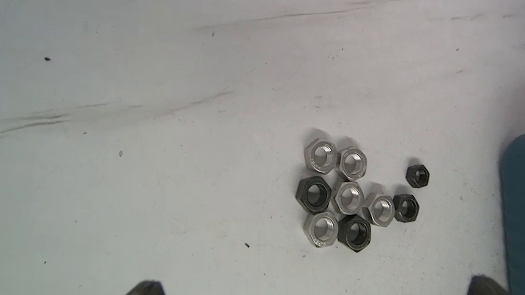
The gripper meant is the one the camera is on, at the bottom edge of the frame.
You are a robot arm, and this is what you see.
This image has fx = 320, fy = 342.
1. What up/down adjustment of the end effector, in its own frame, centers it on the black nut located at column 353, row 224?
9.8 cm down
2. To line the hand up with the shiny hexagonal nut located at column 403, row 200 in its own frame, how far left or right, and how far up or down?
8.4 cm right, 9.8 cm down
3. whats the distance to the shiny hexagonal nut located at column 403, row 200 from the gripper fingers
approximately 19.5 cm
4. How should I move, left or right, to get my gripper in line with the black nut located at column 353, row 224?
right
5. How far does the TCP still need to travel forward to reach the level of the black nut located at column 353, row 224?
approximately 12.1 cm
